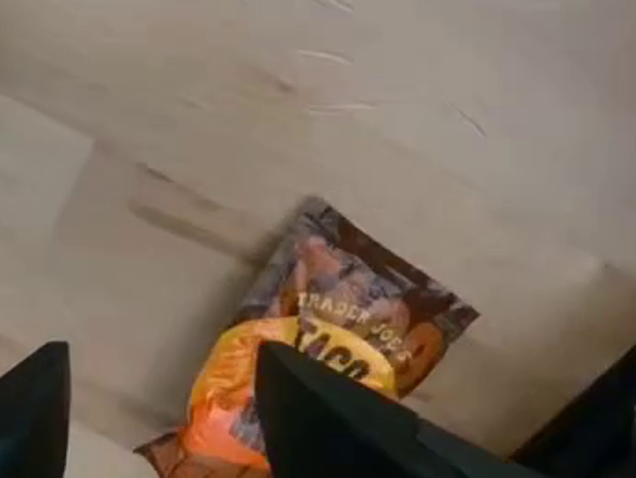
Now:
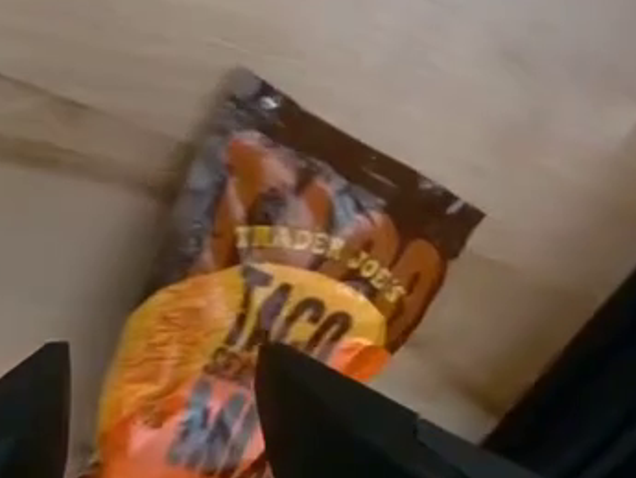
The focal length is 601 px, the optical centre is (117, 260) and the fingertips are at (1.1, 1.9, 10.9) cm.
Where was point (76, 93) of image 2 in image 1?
[212, 196]
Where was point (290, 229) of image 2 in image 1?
[333, 300]
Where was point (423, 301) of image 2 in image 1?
[426, 366]
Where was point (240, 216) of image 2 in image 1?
[301, 286]
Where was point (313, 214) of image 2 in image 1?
[351, 293]
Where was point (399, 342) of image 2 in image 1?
[406, 390]
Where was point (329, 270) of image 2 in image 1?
[357, 330]
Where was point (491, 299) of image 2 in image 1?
[484, 377]
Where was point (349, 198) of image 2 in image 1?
[377, 286]
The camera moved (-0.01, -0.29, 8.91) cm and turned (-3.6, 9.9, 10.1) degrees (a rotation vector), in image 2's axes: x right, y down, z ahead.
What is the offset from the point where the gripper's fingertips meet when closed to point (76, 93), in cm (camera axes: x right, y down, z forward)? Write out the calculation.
Same point in image 1: (212, 196)
Lens distortion: small
With the camera's turn undone = (212, 196) rotated by (3.6, -9.9, -10.1) degrees = (92, 152)
Shift in y = 152 - 93 = 59 px
Pixels from centre = 152 - 260 = -108 px
Depth = (focal length * move down - pixels from centre * move ahead) / shift = (601 * (-0.29) - (-108) * 8.91) / 59 = (-174.29 - (-962.28)) / 59 = 787.99 / 59 = 13.4 cm
Right of the camera = (x - centre x) * depth / focal length = (76 - 117) * 13.4 / 601 = -0.9 cm
Down from the camera = (y - centre y) * depth / focal length = (93 - 260) * 13.4 / 601 = -3.7 cm
From the fingertips = (right, down, depth) - fingertips = (-0.9, -3.7, 13.4) - (1.1, 1.9, 10.9) = (-2.0, -5.6, 2.5) cm
Between the fingers? no
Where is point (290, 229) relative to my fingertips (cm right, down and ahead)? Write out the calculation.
Same point in image 1: (333, 300)
Lens distortion: small
With the camera's turn undone = (333, 300) rotated by (3.6, -9.9, -10.1) degrees = (222, 233)
Shift in x = 222 - 290 = -68 px
Pixels from centre = 222 - 117 = 105 px
Depth = (focal length * move right - pixels from centre * move ahead) / shift = (601 * (-0.01) - 105 * 8.91) / (-68) = (-6.01 - 935.55) / (-68) = -941.56 / (-68) = 13.8 cm
Right of the camera = (x - centre x) * depth / focal length = (290 - 117) * 13.8 / 601 = 4.0 cm
Down from the camera = (y - centre y) * depth / focal length = (229 - 260) * 13.8 / 601 = -0.7 cm
From the fingertips = (right, down, depth) - fingertips = (4.0, -0.7, 13.8) - (1.1, 1.9, 10.9) = (2.9, -2.6, 2.9) cm
Between the fingers? no
